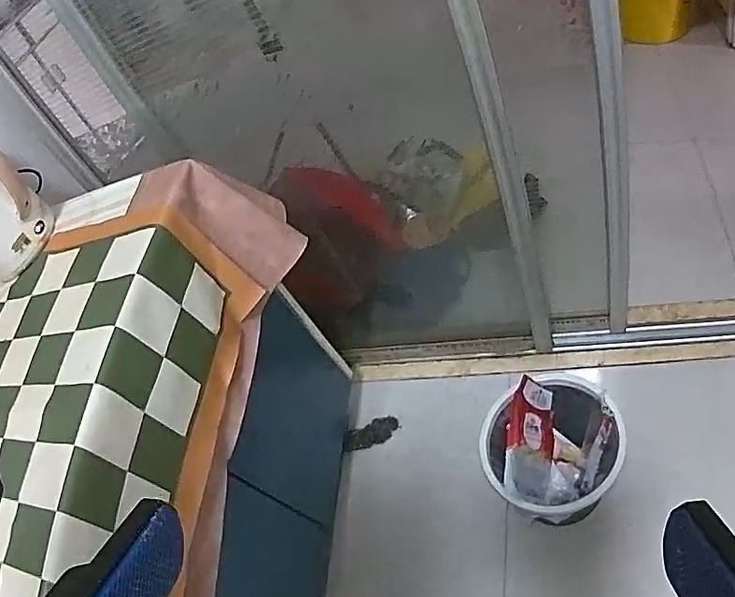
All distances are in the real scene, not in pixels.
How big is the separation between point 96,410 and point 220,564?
33.3 cm

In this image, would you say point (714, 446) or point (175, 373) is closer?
point (175, 373)

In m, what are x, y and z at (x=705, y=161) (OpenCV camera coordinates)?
(0.992, -0.431, 1.489)

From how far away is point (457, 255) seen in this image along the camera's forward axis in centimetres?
111.6

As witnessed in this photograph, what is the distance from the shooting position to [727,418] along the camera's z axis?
1.073 metres

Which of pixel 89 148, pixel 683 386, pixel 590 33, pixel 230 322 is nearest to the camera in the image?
pixel 590 33

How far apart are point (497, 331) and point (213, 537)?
83.4 centimetres

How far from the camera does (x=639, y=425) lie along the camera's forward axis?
3.758 feet

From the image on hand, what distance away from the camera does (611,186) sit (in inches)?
36.15

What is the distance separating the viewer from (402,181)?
967mm

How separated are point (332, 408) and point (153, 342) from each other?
60.4 centimetres

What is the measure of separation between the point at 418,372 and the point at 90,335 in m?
0.901

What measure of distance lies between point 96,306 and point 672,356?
117.3 cm

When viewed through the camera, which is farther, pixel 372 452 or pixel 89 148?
pixel 372 452

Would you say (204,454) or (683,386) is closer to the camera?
(204,454)

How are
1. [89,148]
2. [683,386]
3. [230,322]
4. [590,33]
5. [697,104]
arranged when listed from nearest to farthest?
1. [590,33]
2. [230,322]
3. [89,148]
4. [683,386]
5. [697,104]

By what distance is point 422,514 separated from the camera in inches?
47.33

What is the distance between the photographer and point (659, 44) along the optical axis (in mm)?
1872

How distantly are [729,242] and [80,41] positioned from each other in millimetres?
1520

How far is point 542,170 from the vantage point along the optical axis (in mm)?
926

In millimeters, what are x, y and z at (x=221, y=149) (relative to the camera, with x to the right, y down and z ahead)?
(-253, -259, 961)

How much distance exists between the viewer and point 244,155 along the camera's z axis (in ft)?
3.180

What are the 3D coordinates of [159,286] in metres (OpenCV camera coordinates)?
(-0.265, -0.018, 0.708)
